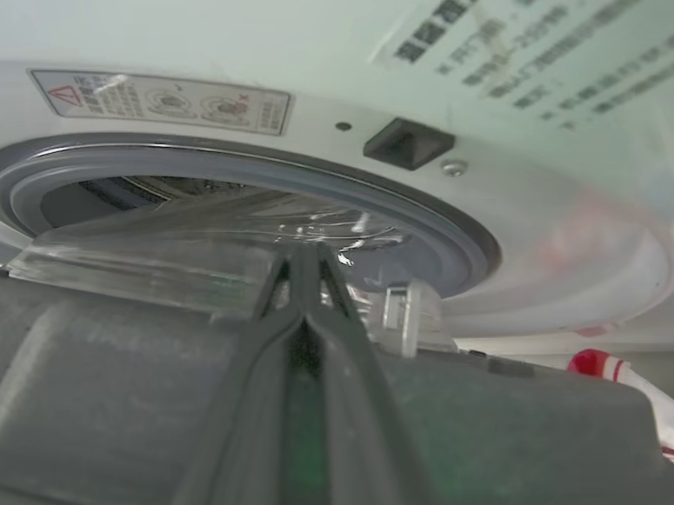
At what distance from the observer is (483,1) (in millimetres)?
71

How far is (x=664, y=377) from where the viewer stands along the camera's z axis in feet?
1.481

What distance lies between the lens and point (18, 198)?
0.211 metres

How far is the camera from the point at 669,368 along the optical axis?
0.450 m

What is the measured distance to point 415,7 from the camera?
0.073m
